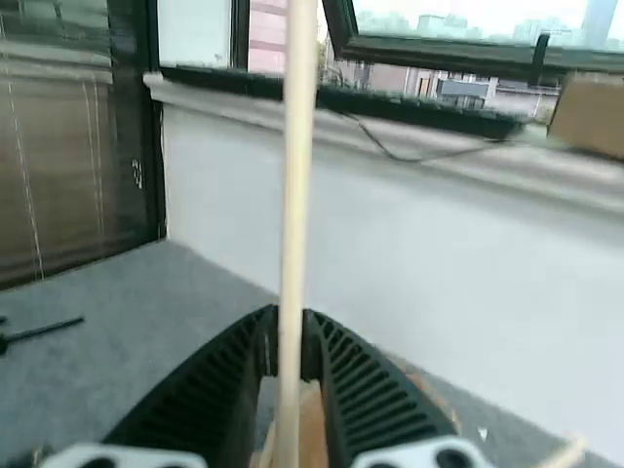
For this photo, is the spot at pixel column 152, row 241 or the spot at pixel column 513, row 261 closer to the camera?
The spot at pixel column 513, row 261.
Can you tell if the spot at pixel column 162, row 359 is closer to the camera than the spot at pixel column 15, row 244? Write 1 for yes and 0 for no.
1
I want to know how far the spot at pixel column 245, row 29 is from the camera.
About 65.0 cm.
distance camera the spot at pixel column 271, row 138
About 57.3 cm.
